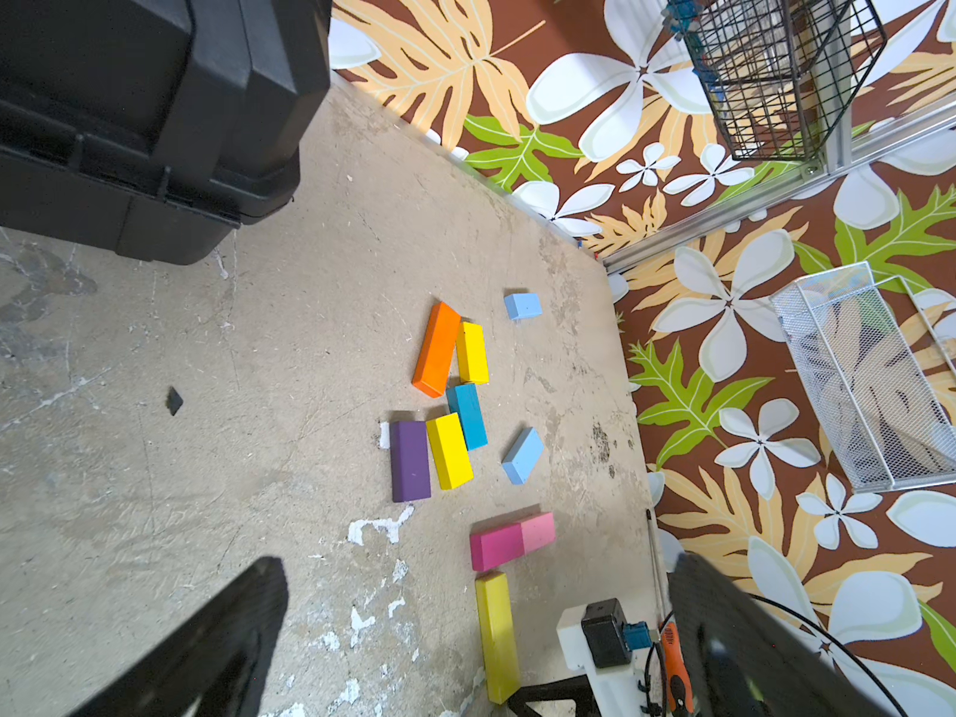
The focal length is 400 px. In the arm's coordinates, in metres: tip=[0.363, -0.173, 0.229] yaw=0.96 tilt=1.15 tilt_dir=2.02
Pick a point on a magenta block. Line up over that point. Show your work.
Magenta block: pixel (496, 545)
Going straight down, the gripper lands at: (203, 570)
Offset right in the image ≈ 0.234 m
Offset up in the image ≈ 0.018 m
Image right, in the arm's axes = (cos(yaw), sin(yaw)) = (cos(0.96), sin(0.96)) = (0.574, 0.819)
Image up, in the arm's axes = (-sin(yaw), cos(yaw)) = (-0.819, 0.574)
Move = offset right × image right + offset up × image up = 0.234 × (0.574, 0.819) + 0.018 × (-0.819, 0.574) = (0.120, 0.202) m
New position = tip + move = (0.363, -0.173) + (0.120, 0.202) = (0.483, 0.029) m
Length of the move = √(0.120² + 0.202²) = 0.235 m
Already lined up (within 0.02 m)? 0.235 ≥ 0.02, so no
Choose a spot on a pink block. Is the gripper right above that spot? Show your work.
Pink block: pixel (539, 532)
Going straight down, the gripper lands at: (203, 570)
Offset right in the image ≈ 0.302 m
Offset up in the image ≈ 0.032 m
Image right, in the arm's axes = (cos(yaw), sin(yaw)) = (cos(0.96), sin(0.96)) = (0.574, 0.819)
Image up, in the arm's axes = (-sin(yaw), cos(yaw)) = (-0.819, 0.574)
Move = offset right × image right + offset up × image up = 0.302 × (0.574, 0.819) + 0.032 × (-0.819, 0.574) = (0.147, 0.266) m
New position = tip + move = (0.363, -0.173) + (0.147, 0.266) = (0.510, 0.093) m
Length of the move = √(0.147² + 0.266²) = 0.304 m
Lined up (within 0.02 m)? 0.304 ≥ 0.02, so no
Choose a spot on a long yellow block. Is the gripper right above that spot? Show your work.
Long yellow block: pixel (496, 633)
Going straight down, the gripper lands at: (203, 570)
Offset right in the image ≈ 0.236 m
Offset up in the image ≈ -0.048 m
Image right, in the arm's axes = (cos(yaw), sin(yaw)) = (cos(0.96), sin(0.96)) = (0.574, 0.819)
Image up, in the arm's axes = (-sin(yaw), cos(yaw)) = (-0.819, 0.574)
Move = offset right × image right + offset up × image up = 0.236 × (0.574, 0.819) + (-0.048) × (-0.819, 0.574) = (0.175, 0.166) m
New position = tip + move = (0.363, -0.173) + (0.175, 0.166) = (0.538, -0.007) m
Length of the move = √(0.175² + 0.166²) = 0.241 m
Lined up (within 0.02 m)? 0.241 ≥ 0.02, so no
